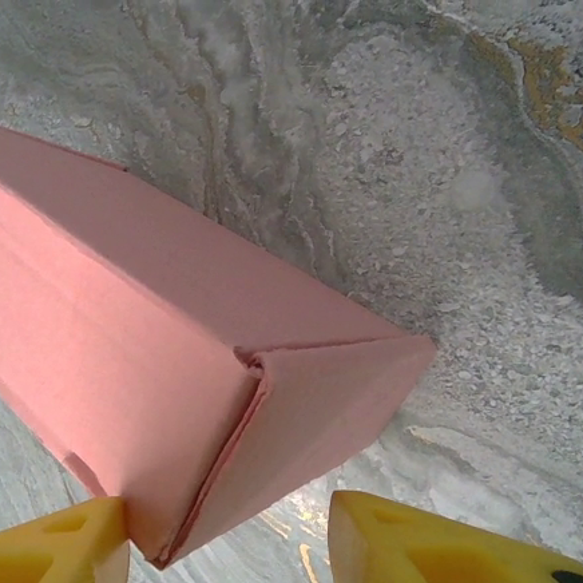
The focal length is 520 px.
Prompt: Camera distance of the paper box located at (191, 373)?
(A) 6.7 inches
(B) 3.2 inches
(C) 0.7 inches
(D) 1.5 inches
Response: B

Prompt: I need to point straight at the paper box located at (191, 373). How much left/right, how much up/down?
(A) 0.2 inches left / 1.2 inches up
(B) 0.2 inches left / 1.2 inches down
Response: A

